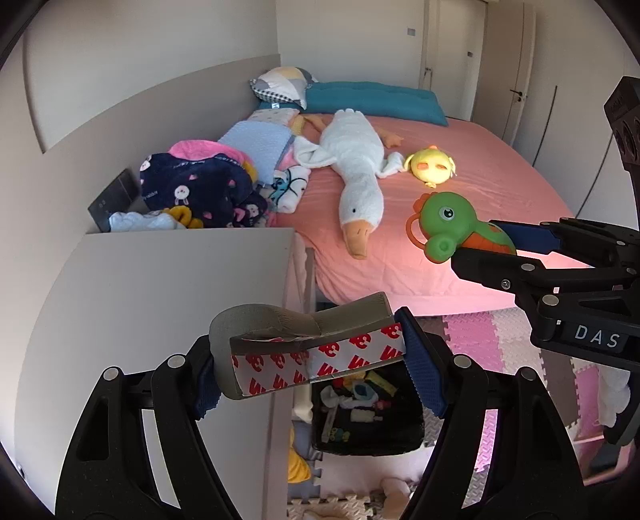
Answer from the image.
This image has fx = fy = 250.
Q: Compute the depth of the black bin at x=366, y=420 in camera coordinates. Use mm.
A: Around 727 mm.
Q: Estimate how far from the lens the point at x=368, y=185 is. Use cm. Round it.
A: Around 74 cm.
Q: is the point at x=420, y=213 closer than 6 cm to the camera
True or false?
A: False.
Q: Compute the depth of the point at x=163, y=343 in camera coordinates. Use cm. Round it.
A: Around 22 cm.
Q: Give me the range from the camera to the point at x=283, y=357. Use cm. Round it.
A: Around 9 cm.
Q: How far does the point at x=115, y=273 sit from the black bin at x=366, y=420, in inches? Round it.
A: Around 34 in.
